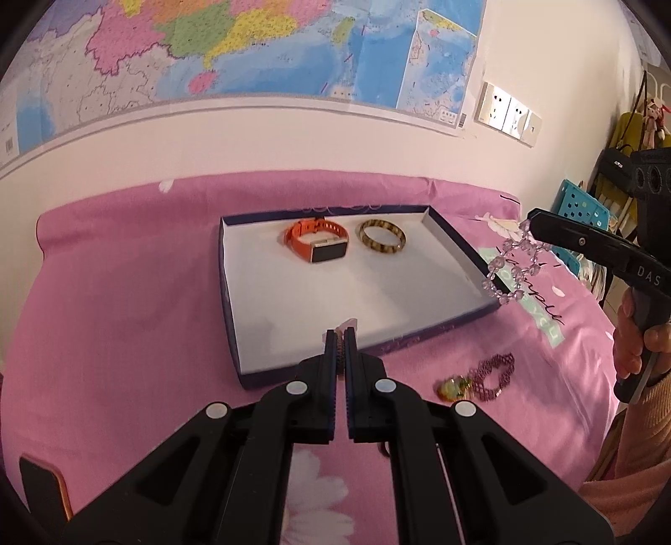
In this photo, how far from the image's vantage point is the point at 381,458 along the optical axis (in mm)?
146

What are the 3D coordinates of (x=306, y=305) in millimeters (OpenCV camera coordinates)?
(-29, 32, 235)

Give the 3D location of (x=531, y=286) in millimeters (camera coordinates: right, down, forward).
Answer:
(310, 26, 328)

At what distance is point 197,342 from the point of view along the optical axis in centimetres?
18.6

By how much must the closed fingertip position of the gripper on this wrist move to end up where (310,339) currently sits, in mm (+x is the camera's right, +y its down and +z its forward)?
(-22, 23, 80)

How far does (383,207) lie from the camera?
343 millimetres

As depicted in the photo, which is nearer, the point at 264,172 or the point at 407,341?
the point at 407,341

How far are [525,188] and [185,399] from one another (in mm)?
839

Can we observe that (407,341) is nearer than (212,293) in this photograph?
Yes

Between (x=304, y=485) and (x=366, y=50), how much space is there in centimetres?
46.4

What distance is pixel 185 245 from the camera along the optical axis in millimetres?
265

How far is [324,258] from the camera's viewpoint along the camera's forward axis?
0.277m

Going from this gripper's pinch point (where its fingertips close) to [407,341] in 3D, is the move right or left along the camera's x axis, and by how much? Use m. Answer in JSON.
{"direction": "right", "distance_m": 0.059}

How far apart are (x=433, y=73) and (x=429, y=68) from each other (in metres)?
0.013

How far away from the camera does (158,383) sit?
15.0 cm

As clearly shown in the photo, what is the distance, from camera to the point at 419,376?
0.200m

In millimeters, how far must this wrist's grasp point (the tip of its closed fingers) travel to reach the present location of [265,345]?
92

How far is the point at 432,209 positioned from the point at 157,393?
40.5cm

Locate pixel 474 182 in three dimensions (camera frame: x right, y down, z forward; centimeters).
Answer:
(30.4, -19.7, 49.2)

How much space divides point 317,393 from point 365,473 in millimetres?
116

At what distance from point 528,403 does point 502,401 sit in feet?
0.125

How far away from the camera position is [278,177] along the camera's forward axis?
34.2 centimetres

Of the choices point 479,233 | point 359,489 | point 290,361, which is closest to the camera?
point 359,489

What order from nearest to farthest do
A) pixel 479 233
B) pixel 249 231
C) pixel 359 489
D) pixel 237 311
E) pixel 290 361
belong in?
pixel 359 489 → pixel 290 361 → pixel 237 311 → pixel 249 231 → pixel 479 233

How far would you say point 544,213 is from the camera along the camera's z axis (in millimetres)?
126

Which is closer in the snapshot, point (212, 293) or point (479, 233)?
point (212, 293)

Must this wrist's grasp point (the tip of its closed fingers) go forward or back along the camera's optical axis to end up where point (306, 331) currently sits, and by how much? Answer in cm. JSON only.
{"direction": "forward", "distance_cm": 8.4}
